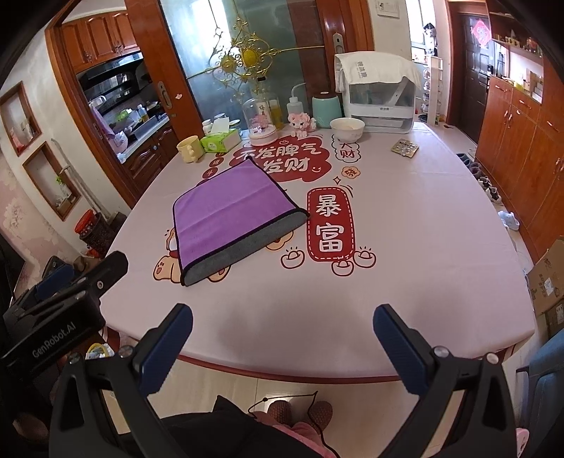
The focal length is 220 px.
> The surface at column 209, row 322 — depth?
35.1 cm
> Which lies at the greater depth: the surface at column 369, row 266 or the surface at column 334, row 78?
the surface at column 334, row 78
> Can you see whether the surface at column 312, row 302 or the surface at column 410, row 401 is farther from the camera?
the surface at column 410, row 401
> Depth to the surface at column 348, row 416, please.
70.9 cm
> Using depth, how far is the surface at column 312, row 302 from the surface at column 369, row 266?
12.0 cm
